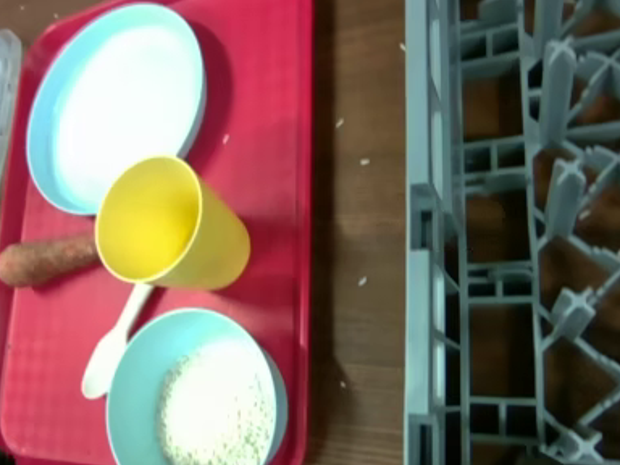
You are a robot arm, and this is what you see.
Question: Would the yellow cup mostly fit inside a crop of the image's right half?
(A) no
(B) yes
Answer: (A) no

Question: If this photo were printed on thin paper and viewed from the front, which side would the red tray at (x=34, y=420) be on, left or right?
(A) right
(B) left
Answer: (B) left

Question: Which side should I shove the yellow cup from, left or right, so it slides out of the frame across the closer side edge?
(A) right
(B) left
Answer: (A) right

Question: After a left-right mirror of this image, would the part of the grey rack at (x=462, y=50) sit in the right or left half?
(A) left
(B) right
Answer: (A) left

